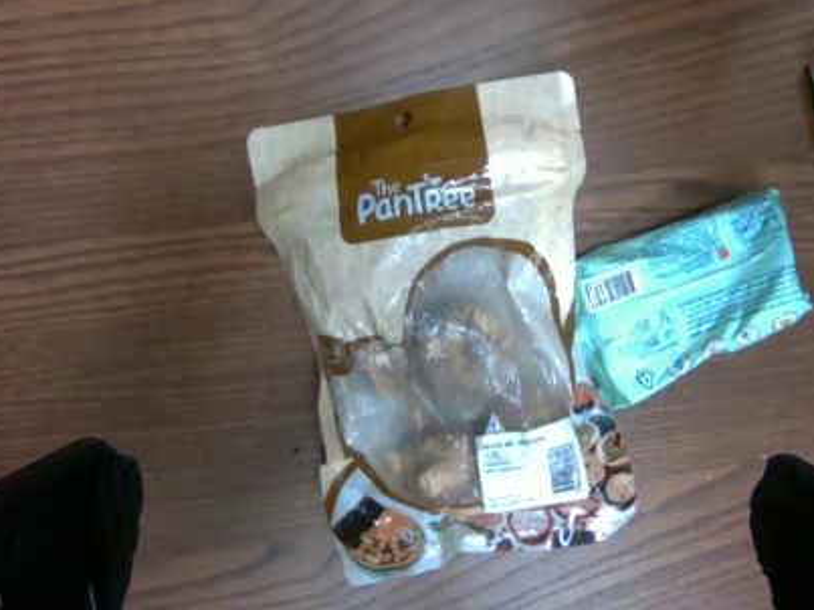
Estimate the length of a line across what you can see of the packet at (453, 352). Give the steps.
Actual size ≈ 21.5 cm
Edge pixels: (406, 97), (490, 550)
Apparent size = √((490 - 406)² + (550 - 97)²) = 461 px
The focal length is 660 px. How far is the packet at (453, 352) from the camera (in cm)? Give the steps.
Depth = focal length × actual size / apparent size = 660 × 21.5 / 461 = 30.8 cm
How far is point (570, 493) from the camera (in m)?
0.304
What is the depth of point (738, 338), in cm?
31.7
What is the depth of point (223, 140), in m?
0.314
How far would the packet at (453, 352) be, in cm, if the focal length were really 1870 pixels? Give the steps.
Depth = focal length × actual size / apparent size = 1870 × 21.5 / 461 = 87.2 cm
